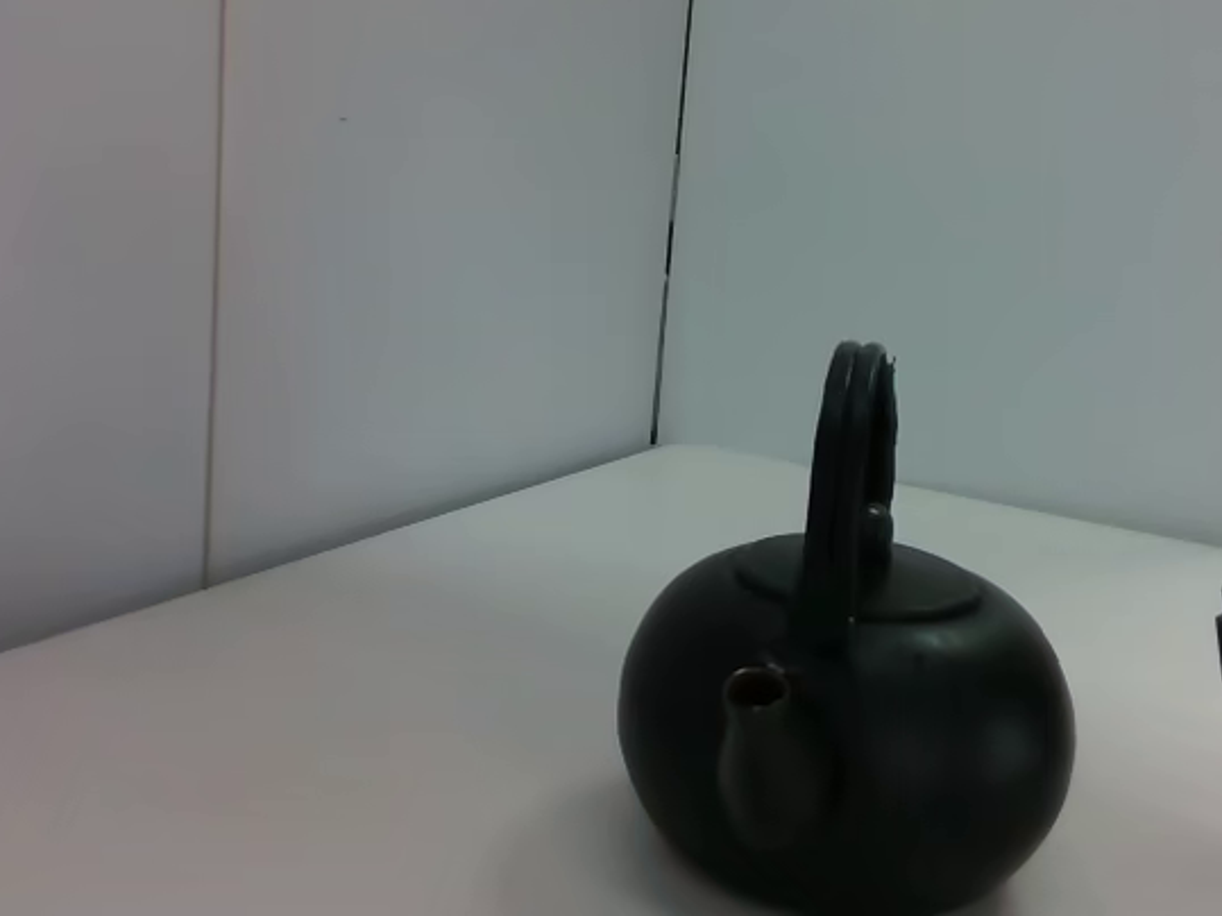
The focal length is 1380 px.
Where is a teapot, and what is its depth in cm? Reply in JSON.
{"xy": [851, 747], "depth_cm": 34.8}
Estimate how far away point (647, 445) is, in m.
0.983
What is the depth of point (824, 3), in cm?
89.6
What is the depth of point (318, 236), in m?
0.653
